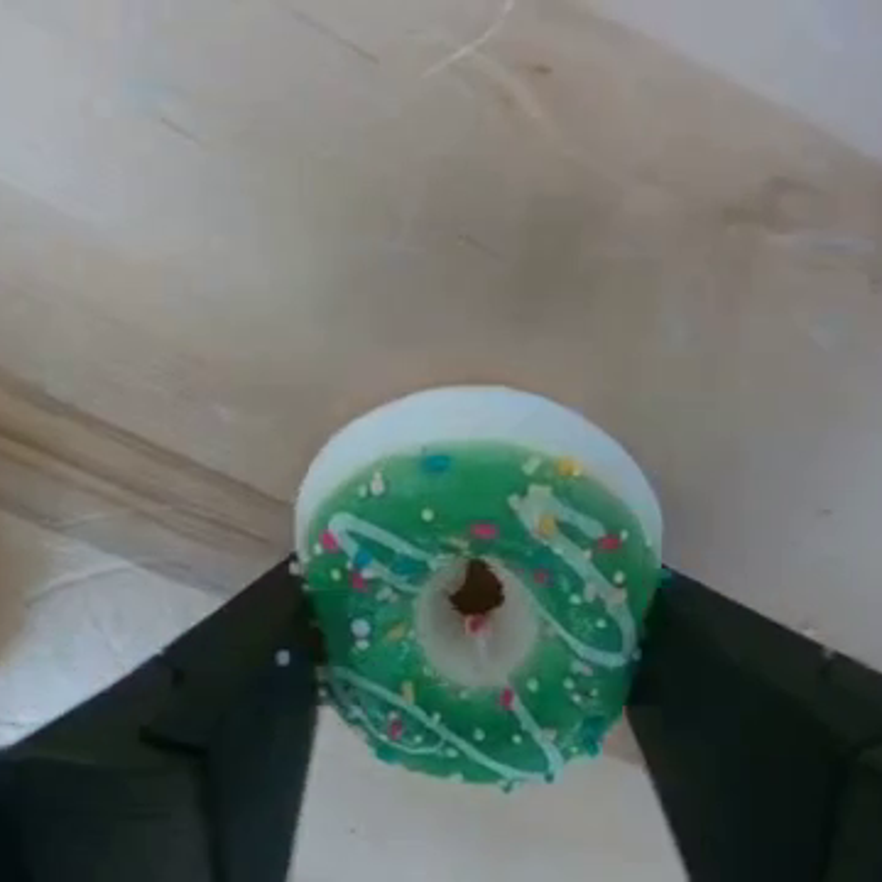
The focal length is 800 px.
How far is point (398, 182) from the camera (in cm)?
8.6
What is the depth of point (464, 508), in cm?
8.1
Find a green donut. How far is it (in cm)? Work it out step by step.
Location: (481, 701)
Edges: (302, 567), (637, 651)
Apparent span = √((637 - 302)² + (651 - 567)²) = 345 px
Physical span ≈ 3.7 cm
Depth = focal length · physical span / apparent span = 800 · 3.7 / 345 = 8.6 cm
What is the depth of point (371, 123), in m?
0.084
